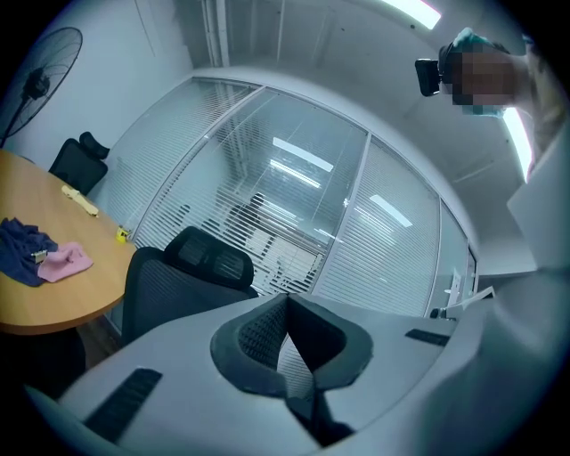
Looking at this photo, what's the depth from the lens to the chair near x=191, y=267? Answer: About 40.8 cm
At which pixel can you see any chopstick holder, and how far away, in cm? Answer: Chopstick holder not found
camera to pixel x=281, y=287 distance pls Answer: About 64.7 cm
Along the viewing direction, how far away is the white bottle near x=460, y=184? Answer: Not in this picture
